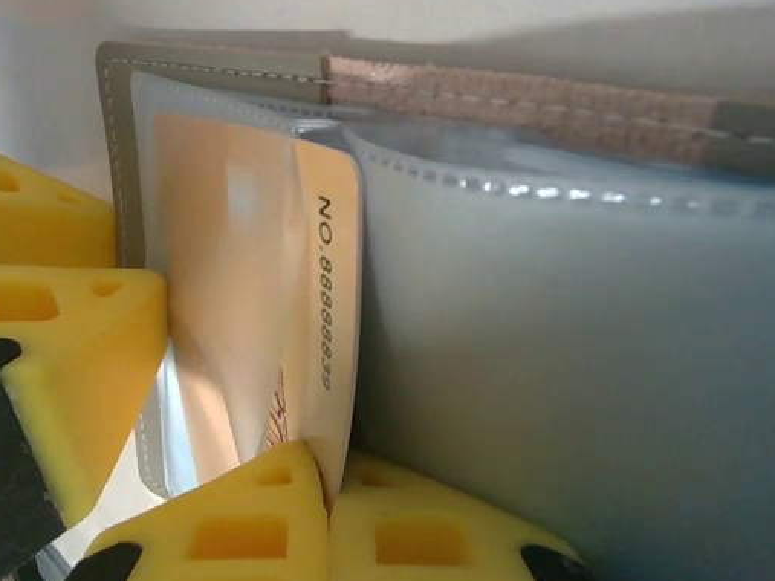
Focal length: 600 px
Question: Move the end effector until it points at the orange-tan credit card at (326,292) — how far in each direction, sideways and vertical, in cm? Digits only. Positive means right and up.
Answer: -0.1, 3.4

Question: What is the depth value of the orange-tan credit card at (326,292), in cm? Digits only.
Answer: 7.7

